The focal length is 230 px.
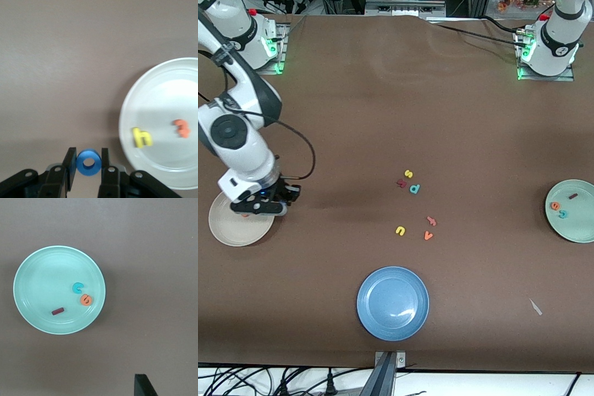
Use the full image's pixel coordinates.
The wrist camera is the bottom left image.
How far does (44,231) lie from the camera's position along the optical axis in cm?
47.8

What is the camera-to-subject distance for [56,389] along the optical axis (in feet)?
1.925

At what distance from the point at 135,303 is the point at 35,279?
0.764 ft

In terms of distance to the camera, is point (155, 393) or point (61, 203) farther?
point (61, 203)

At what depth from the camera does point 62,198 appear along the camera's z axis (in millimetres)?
464

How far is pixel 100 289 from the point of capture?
506 millimetres

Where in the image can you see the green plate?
(40,280)

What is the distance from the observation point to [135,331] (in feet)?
1.843

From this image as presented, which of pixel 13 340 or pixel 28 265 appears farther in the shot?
pixel 13 340

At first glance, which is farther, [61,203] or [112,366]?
[112,366]

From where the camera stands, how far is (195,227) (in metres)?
0.507

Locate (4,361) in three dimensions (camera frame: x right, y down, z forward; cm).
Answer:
(-23.1, 15.9, 55.3)

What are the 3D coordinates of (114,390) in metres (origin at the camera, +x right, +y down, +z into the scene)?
(0.038, 0.240, 0.603)

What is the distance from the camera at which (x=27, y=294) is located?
1.653 feet

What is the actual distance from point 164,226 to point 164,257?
6.6cm

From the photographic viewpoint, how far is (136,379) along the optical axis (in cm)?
14.8

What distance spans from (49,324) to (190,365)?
366 mm

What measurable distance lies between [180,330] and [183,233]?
226 mm
